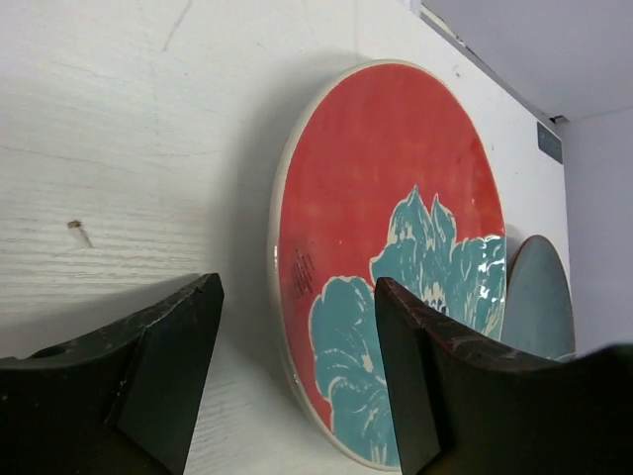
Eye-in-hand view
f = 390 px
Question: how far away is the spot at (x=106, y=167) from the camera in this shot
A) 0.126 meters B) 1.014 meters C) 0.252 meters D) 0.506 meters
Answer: A

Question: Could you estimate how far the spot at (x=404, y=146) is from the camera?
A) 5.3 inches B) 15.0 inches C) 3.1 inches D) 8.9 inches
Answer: D

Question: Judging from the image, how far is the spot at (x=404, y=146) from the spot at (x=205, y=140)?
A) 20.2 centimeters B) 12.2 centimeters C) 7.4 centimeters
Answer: B

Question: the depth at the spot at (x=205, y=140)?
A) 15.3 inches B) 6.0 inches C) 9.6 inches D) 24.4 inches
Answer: B

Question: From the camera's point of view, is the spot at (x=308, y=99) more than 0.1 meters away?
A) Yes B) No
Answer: A

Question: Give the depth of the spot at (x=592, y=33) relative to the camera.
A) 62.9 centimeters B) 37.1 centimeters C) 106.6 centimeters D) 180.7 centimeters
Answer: B

